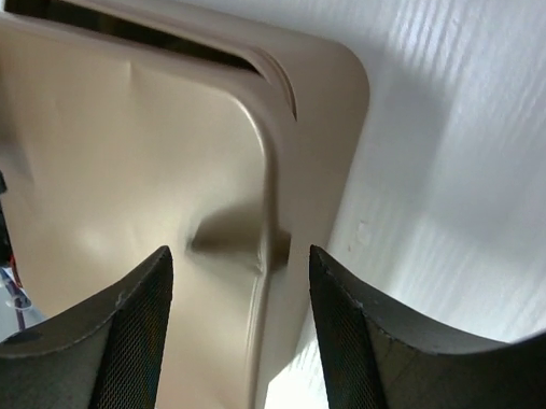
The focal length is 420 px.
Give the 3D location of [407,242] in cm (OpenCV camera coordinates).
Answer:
(5.5, 1.6, 17.5)

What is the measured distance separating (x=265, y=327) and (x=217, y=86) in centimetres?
8.5

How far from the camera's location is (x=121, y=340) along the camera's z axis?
85 millimetres

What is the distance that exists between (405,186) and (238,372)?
97mm

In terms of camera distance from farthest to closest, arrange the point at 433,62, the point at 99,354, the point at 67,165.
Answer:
1. the point at 67,165
2. the point at 433,62
3. the point at 99,354

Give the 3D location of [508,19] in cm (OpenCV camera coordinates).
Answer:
(7.3, -5.7, 13.4)

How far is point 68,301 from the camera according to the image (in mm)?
221

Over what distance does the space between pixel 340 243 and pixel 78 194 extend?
12.0cm

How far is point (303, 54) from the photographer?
0.137 m

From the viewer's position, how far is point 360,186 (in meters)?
0.181

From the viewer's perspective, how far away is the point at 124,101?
5.60 inches

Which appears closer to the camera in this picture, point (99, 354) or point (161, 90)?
point (99, 354)

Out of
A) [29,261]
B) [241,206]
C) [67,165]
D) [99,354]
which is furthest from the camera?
[29,261]

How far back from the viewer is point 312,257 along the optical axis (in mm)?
141

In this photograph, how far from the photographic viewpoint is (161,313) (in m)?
0.125

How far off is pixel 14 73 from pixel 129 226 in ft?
0.289

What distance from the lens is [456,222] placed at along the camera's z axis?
0.530 feet

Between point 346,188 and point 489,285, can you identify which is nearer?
point 489,285

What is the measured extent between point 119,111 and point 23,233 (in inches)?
5.04

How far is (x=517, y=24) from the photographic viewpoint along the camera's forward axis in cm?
13.3

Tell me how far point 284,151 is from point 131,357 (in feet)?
0.219

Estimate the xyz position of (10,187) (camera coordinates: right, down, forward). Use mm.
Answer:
(-143, -9, 219)

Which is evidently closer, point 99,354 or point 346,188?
point 99,354
